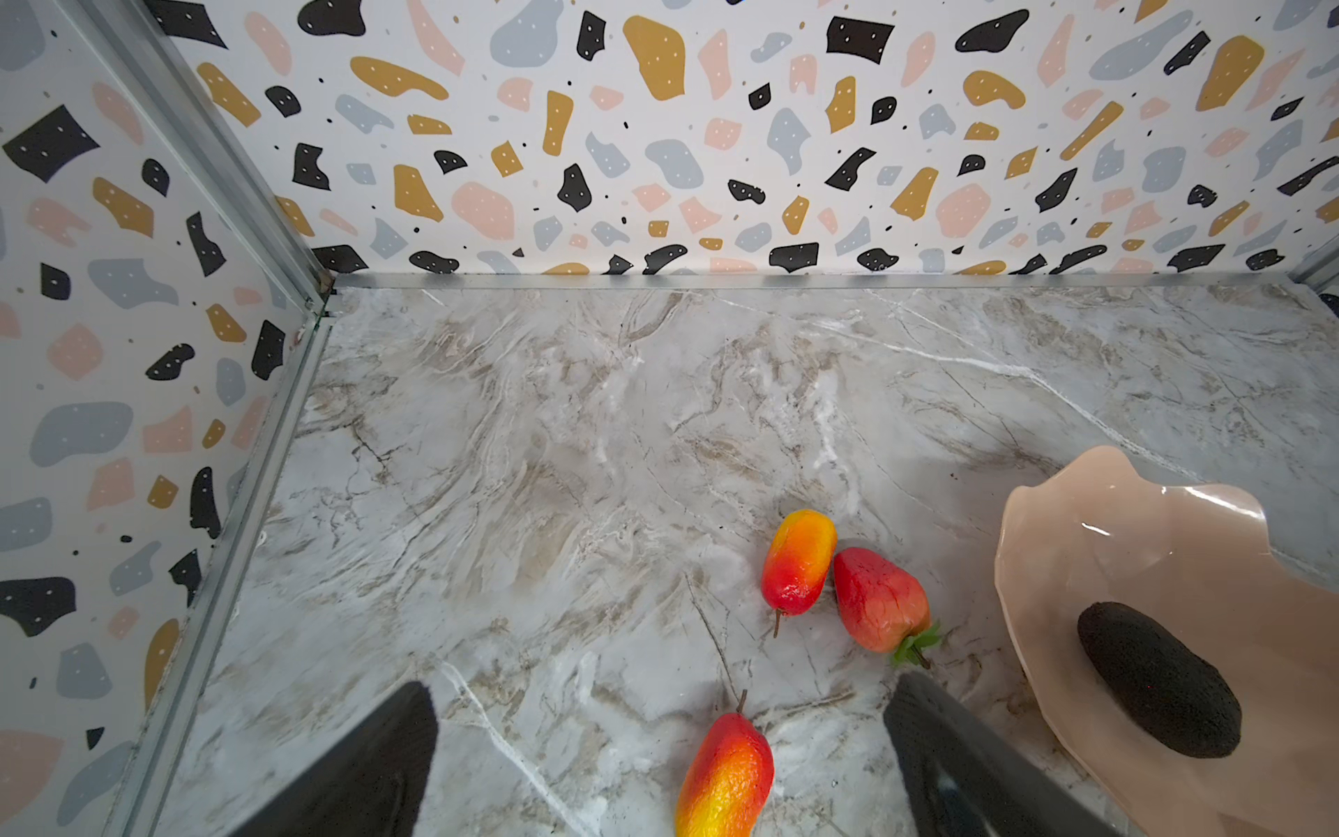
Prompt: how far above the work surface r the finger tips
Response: 0.256 metres

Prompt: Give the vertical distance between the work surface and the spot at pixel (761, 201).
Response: 0.066 metres

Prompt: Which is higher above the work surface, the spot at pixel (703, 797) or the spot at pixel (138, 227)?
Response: the spot at pixel (138, 227)

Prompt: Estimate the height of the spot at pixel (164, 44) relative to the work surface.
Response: 0.186 metres

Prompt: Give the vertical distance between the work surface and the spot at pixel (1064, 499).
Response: 0.044 metres

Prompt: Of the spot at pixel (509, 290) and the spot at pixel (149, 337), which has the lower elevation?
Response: the spot at pixel (509, 290)

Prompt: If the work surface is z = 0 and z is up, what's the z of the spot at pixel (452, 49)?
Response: 0.185 metres

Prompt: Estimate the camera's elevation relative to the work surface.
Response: 0.363 metres

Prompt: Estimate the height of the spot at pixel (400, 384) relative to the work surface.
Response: 0.000 metres

